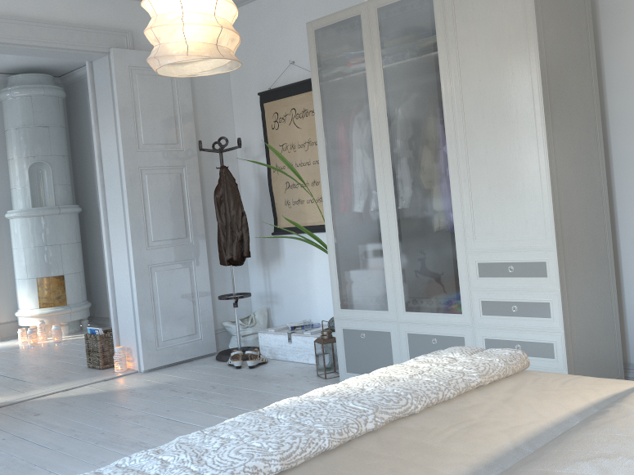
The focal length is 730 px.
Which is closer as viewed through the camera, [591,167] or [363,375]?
[363,375]

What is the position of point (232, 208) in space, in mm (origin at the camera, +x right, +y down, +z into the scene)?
(-625, -212, 5346)

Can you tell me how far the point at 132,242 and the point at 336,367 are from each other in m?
1.74

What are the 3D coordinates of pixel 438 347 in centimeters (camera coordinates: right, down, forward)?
(64, 58, 388)

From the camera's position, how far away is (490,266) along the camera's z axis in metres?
3.62

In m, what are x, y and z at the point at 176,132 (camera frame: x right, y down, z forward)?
(-1.07, -0.80, 5.47)

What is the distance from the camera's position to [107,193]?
5333 millimetres

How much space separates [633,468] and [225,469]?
69 centimetres

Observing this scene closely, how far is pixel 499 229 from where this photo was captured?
357cm

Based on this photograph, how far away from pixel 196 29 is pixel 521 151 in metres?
1.76

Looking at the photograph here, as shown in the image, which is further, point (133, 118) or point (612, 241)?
point (133, 118)

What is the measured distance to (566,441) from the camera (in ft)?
4.42

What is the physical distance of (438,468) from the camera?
1379 mm

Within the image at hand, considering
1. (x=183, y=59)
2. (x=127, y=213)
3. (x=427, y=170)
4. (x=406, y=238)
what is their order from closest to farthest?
(x=183, y=59)
(x=127, y=213)
(x=427, y=170)
(x=406, y=238)

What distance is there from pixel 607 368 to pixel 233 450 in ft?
9.20

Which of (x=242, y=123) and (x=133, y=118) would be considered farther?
(x=242, y=123)

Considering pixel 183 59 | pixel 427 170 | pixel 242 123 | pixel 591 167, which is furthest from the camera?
pixel 427 170

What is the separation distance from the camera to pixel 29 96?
727 centimetres

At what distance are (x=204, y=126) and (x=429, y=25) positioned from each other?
2535 mm

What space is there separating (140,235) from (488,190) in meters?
2.67

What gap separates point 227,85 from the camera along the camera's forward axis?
19.5ft

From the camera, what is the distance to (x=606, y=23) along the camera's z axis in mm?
3851

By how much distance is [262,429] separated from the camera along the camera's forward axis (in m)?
1.54
